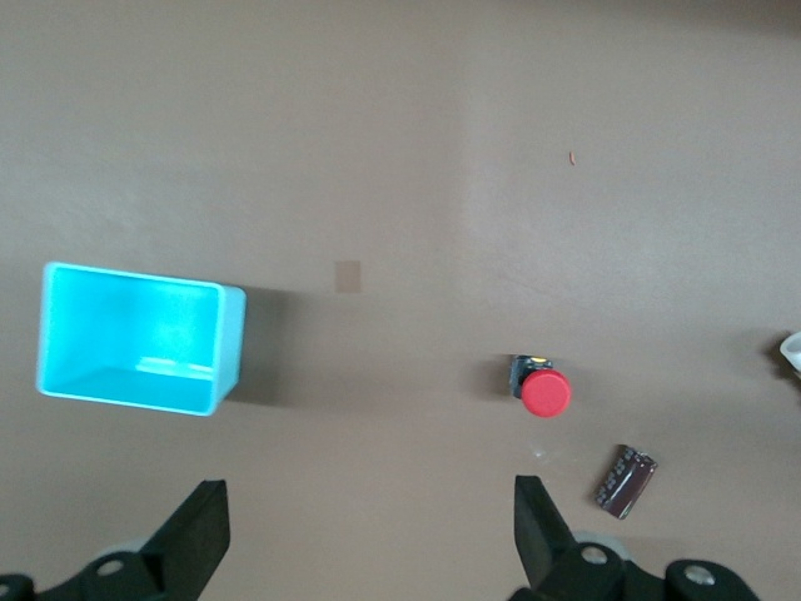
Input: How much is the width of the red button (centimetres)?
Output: 3.7
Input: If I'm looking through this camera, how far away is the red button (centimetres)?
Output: 37.4
